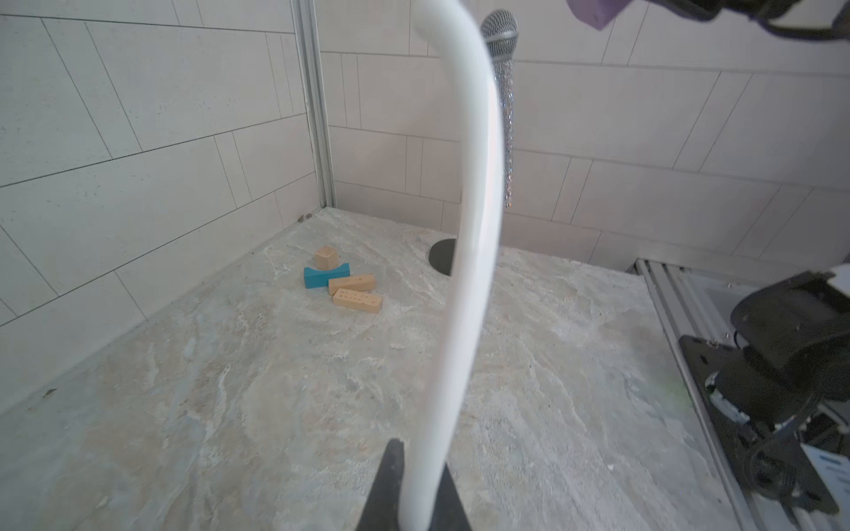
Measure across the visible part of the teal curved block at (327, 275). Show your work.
Real size ≈ 7.1 cm
Edges: (304, 278), (349, 273)
Size in pixels = √((349 - 304)² + (278 - 273)²) = 45 px
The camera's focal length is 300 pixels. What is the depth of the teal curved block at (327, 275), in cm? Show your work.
Distance from the camera = focal length × real size / size in pixels = 300 × 7.1 / 45 = 47.3 cm
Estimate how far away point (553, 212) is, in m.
0.63
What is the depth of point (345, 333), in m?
0.41
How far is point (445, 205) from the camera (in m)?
0.70
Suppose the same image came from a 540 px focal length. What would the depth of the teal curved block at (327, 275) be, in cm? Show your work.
Distance from the camera = focal length × real size / size in pixels = 540 × 7.1 / 45 = 85.2 cm
